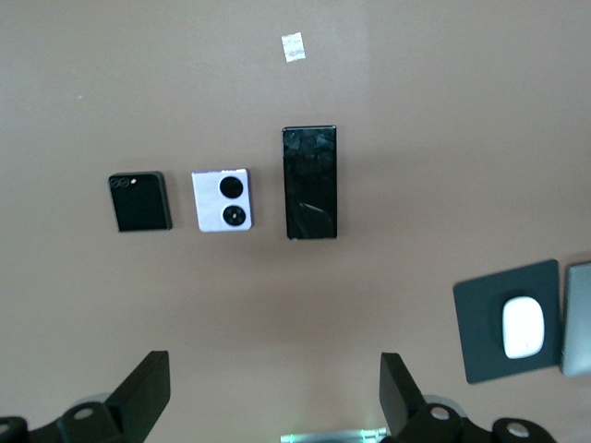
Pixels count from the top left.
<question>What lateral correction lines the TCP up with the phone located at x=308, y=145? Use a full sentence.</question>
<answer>The lateral move that lines the hand up with the phone located at x=308, y=145 is 0.023 metres to the right.</answer>
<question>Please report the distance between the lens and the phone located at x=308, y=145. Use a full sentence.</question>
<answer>The phone located at x=308, y=145 lies at roughly 0.468 metres from the camera.</answer>
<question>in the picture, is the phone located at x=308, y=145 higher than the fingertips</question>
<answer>Yes.</answer>
